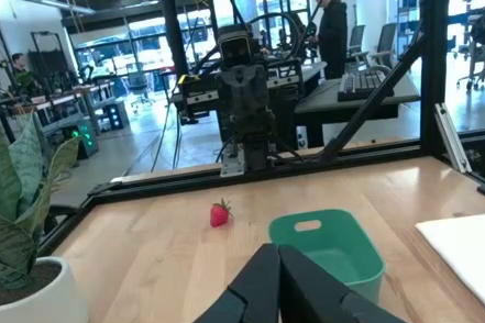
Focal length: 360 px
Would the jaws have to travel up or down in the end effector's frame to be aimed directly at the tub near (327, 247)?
down

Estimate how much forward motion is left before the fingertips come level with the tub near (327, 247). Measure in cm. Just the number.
31.0

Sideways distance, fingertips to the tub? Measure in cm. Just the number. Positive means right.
8.9

